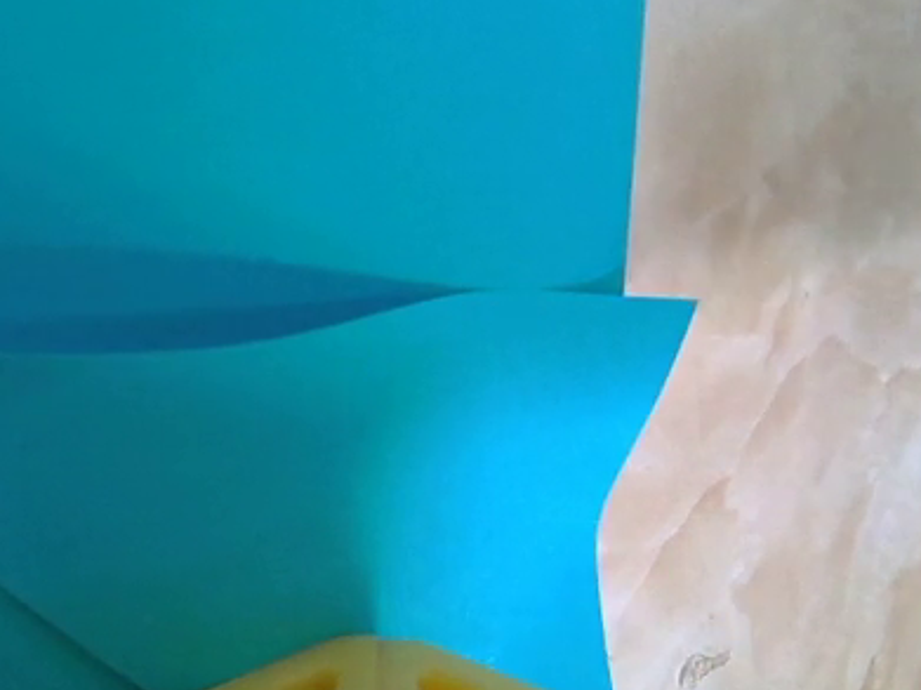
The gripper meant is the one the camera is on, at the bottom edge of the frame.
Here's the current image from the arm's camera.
Q1. From the jaws, how far left or right is the cyan-blue sheet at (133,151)? Say it as you would aloud.
A1. Two centimetres left

Q2. Vertical offset of the cyan-blue sheet w.r.t. gripper axis, end-effector frame. Say it as you would aloud.
A2. Five centimetres up

